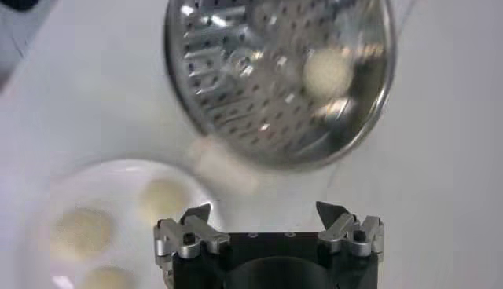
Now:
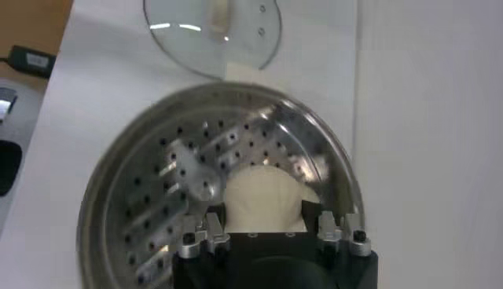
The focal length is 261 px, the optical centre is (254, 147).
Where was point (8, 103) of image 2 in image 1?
out of view
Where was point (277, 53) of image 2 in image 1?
out of view
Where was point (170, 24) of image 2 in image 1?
out of view
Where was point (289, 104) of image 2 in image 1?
out of view
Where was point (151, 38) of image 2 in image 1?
out of view
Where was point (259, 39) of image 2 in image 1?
out of view
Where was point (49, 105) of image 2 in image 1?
out of view
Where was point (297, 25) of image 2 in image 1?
out of view
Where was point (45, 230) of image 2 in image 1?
[98, 20]
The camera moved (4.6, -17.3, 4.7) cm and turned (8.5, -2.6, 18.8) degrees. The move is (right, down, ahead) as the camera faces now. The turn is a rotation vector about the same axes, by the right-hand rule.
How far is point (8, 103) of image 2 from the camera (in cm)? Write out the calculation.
In image 1: out of view, so can't triangulate
Estimated depth ≈ 81.6 cm
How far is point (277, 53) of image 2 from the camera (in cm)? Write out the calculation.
In image 1: out of view, so can't triangulate
Estimated depth ≈ 54.7 cm
